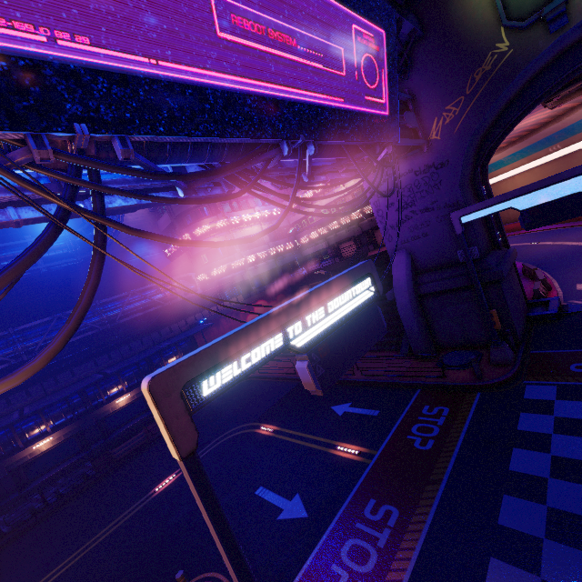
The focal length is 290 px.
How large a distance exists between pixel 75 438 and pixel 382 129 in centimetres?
2742

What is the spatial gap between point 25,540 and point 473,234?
2739 centimetres

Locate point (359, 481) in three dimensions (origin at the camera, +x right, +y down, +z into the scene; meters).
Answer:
(2.43, 6.75, 10.31)

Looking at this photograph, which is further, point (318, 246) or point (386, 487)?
point (318, 246)

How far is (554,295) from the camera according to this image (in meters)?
18.0

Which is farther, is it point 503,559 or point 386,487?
point 386,487

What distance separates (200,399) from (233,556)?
1.91 metres

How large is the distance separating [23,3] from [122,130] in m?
1.58

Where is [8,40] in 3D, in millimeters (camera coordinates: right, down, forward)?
(-3462, -3072, 3568)

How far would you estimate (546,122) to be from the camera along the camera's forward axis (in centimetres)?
2980

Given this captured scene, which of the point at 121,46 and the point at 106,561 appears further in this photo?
the point at 106,561

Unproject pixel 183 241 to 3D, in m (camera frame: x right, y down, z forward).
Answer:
(-1.91, -0.88, 5.15)

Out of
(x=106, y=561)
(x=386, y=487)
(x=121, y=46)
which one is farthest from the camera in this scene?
(x=106, y=561)

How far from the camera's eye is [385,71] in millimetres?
10328

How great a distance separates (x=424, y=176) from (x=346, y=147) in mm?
7111

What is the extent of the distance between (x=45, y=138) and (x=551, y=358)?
58.2 feet

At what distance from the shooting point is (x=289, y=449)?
537 inches

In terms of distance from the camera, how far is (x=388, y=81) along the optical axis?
417 inches

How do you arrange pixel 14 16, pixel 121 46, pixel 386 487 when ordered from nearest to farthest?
pixel 14 16 → pixel 121 46 → pixel 386 487

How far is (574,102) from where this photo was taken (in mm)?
25469

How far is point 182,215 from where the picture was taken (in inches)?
1283

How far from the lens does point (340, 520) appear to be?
9141 millimetres

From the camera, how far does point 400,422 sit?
40.9 ft
